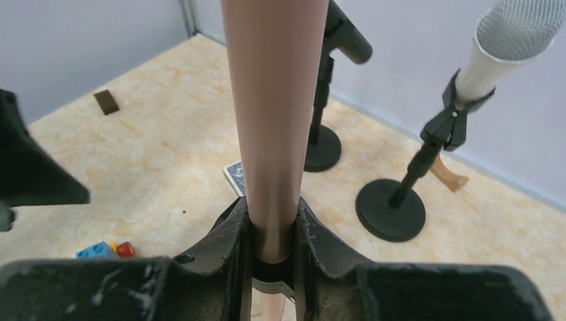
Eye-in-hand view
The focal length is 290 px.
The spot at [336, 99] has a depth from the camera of 65 cm.
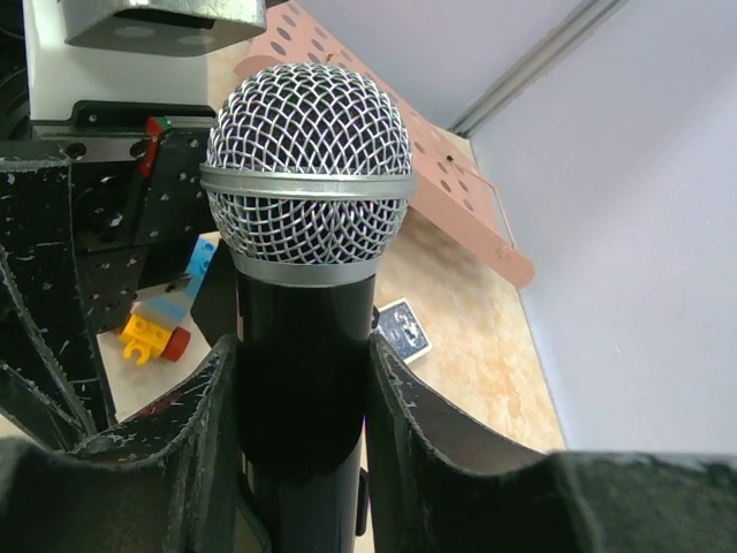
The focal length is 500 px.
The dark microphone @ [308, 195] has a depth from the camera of 10 cm.
